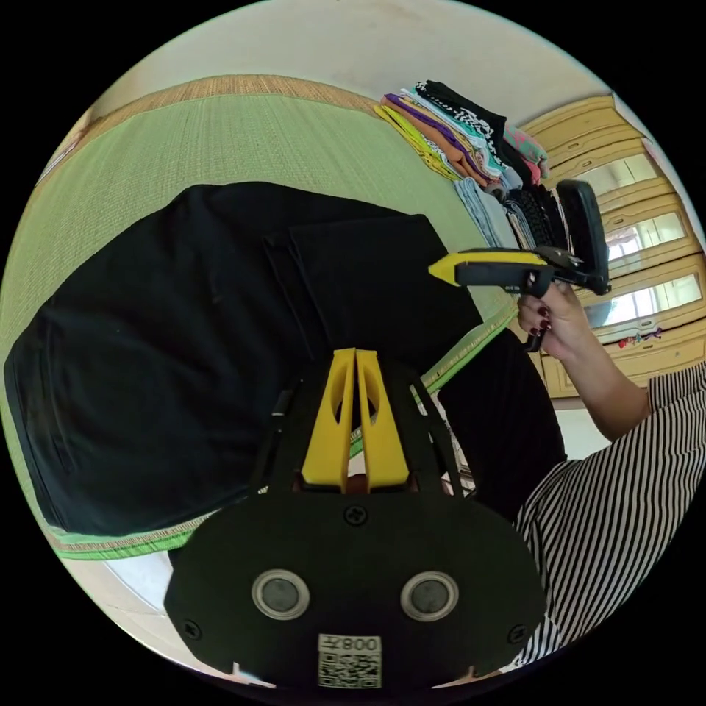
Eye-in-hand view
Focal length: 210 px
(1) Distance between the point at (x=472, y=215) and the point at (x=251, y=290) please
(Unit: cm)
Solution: That's roughly 81.8 centimetres.
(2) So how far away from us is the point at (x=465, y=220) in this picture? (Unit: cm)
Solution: 54.4 centimetres from the camera.
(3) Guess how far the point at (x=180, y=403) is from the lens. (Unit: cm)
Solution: Estimated at 15.7 centimetres.
